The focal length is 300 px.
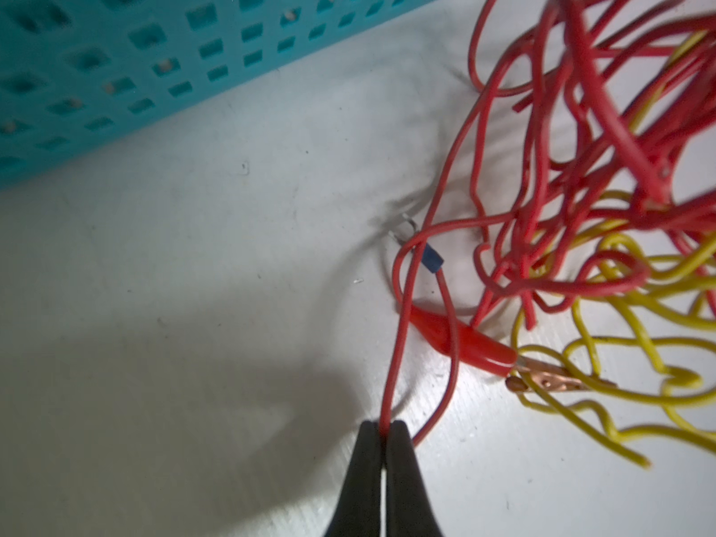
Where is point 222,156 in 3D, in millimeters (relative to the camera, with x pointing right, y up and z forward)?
(-45, 35, 104)

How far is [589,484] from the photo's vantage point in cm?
12.8

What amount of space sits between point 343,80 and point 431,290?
81mm

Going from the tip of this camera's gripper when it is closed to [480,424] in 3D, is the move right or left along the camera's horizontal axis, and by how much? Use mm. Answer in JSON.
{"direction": "right", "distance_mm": 43}

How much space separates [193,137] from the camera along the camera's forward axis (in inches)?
4.06

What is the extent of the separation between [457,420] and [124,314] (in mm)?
122

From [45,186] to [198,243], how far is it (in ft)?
0.140

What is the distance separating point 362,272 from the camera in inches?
4.42

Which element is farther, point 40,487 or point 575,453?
point 575,453

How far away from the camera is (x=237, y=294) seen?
0.343 feet

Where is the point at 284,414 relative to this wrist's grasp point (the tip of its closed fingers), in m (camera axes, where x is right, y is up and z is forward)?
(-0.033, 0.003, 0.013)

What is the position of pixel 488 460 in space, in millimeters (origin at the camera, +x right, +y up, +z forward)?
(55, -75, 120)

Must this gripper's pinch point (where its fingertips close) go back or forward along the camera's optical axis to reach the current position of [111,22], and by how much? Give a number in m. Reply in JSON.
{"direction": "back", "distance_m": 0.038}

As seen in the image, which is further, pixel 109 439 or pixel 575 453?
pixel 575 453

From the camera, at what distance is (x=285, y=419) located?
0.107 meters

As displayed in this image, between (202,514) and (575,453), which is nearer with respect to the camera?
(202,514)

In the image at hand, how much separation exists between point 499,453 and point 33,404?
159 millimetres

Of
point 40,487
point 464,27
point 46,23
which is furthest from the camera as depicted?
point 464,27

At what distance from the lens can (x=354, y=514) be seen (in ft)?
0.199

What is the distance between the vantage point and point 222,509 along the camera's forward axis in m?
0.103

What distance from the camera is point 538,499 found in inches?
4.86

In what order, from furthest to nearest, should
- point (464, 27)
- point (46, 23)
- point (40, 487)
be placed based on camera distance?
point (464, 27), point (40, 487), point (46, 23)

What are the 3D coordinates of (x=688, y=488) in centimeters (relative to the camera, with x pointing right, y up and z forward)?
(17.1, -10.7, 13.9)

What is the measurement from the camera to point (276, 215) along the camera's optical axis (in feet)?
0.351

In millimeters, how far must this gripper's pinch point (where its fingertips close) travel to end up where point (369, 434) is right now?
12

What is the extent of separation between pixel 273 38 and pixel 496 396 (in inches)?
5.55
